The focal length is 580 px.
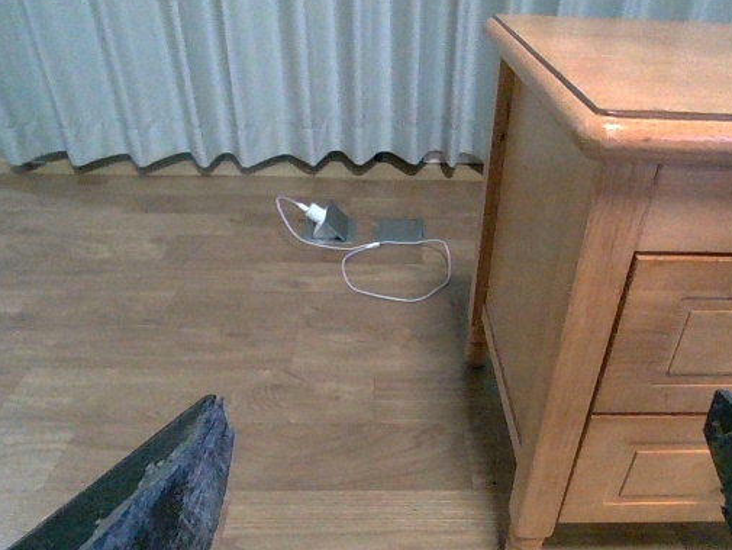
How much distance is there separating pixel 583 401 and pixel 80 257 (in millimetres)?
1114

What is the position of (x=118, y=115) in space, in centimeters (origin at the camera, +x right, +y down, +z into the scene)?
(-65.1, -41.8, 158.4)

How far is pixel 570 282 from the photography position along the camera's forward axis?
0.397 metres

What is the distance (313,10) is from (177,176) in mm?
573

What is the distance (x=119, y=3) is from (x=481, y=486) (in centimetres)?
136.8

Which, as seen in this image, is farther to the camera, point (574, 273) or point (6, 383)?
point (6, 383)

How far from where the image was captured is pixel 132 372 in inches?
37.07

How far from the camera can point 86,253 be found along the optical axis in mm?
1263

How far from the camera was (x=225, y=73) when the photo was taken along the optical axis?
1.526 metres

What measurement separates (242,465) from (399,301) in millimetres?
454

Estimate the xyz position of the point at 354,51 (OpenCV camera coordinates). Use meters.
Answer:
(-0.027, -0.563, 1.493)

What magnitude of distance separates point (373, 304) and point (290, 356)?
0.207m

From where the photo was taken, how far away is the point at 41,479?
0.764 meters

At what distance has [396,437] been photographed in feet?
2.671

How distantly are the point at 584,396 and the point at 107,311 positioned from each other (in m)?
0.906

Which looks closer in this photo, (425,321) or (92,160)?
(425,321)

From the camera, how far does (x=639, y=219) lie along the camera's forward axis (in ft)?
1.186

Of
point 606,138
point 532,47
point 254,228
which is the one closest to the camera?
point 606,138

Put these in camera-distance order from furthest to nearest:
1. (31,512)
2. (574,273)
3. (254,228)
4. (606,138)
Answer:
(254,228) → (31,512) → (574,273) → (606,138)

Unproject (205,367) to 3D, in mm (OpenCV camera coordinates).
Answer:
(-260, 151, 949)

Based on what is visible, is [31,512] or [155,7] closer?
[31,512]

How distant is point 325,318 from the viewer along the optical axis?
41.88 inches

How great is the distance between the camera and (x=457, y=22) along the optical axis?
4.791ft
